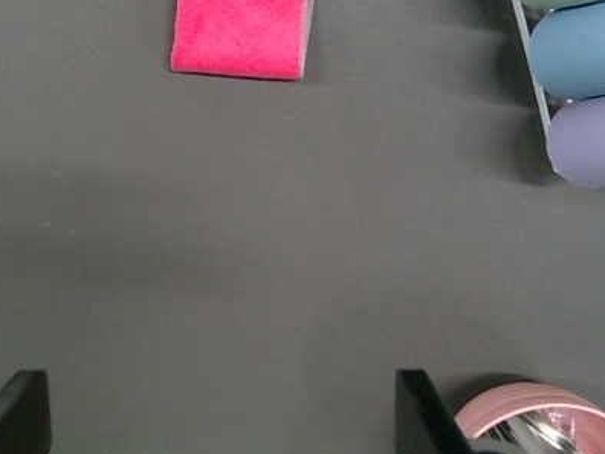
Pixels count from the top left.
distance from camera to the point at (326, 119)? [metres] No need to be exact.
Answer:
Around 0.56 metres
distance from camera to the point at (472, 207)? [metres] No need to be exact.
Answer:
Around 0.60 metres
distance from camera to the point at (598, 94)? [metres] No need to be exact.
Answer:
Around 0.47 metres
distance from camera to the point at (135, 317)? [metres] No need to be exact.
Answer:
Around 0.61 metres
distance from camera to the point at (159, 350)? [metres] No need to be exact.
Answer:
Around 0.62 metres
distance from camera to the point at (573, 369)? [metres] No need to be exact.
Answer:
Around 0.66 metres
